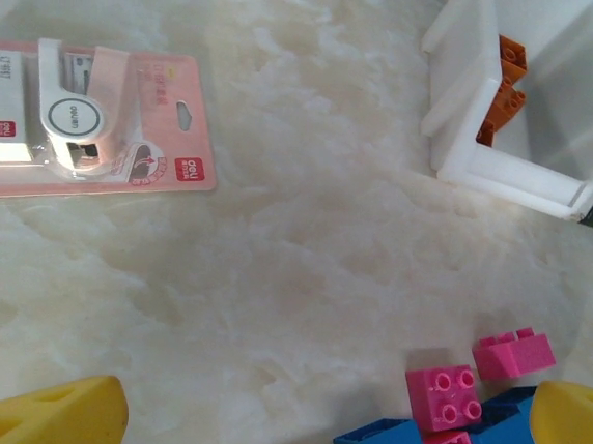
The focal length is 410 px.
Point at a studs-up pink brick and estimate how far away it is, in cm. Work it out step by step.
Location: (443, 395)
Edges: (410, 403), (474, 391)
Apparent size = √((474 - 410)² + (403 - 391)²) = 65 px
Physical size ≈ 3.6 cm
Depth = focal length × physical size / apparent size = 410 × 3.6 / 65 = 22.7 cm
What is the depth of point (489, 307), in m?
0.274
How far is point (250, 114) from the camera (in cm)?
26.2
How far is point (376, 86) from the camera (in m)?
0.311
